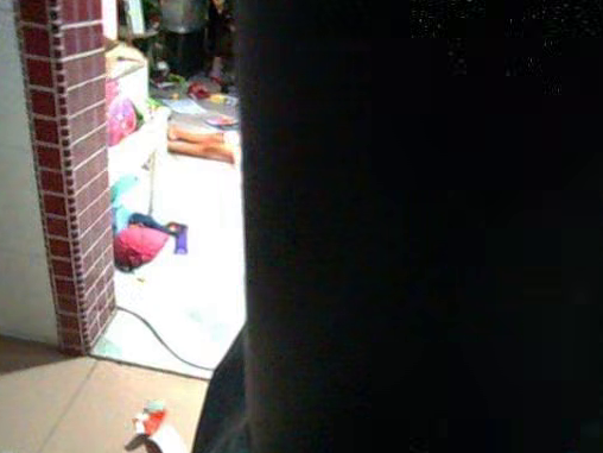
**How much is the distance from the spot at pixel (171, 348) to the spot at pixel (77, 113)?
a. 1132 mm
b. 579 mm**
b. 579 mm

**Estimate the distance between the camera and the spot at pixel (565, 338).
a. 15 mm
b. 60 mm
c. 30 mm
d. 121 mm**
b. 60 mm

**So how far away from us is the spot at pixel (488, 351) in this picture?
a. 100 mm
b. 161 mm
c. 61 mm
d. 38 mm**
c. 61 mm

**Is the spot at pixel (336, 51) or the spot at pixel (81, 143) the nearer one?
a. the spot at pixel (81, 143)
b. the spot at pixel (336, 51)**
b. the spot at pixel (336, 51)

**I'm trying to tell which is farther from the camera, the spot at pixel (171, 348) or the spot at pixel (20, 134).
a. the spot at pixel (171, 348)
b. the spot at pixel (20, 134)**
a. the spot at pixel (171, 348)

